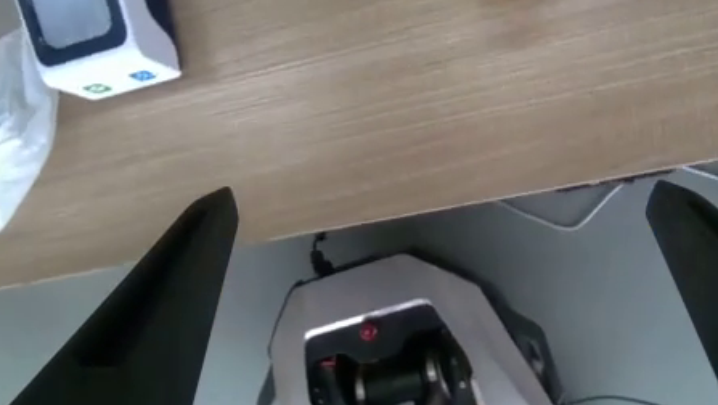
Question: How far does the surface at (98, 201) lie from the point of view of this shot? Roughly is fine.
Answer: ~49 centimetres.

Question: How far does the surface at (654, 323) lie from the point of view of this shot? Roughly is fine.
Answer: ~104 centimetres.

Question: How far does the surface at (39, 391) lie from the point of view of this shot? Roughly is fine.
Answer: ~7 centimetres.

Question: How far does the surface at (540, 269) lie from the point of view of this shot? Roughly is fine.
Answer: ~112 centimetres.

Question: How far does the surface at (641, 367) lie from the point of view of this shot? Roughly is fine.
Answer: ~105 centimetres.

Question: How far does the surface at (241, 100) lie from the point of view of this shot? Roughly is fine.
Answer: ~45 centimetres.

